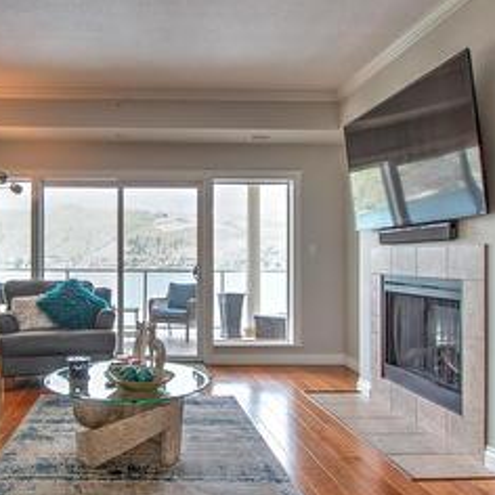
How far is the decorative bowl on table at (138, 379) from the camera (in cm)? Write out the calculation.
Opposite edges: (106, 377), (170, 377)
Physical size ≈ 31.4 cm
Size in the image = 170 − 106 = 64 px
Focal length ≈ 630 px
Distance = focal length × physical size / size in the image = 630 × 31.4 / 64 = 309.1 cm
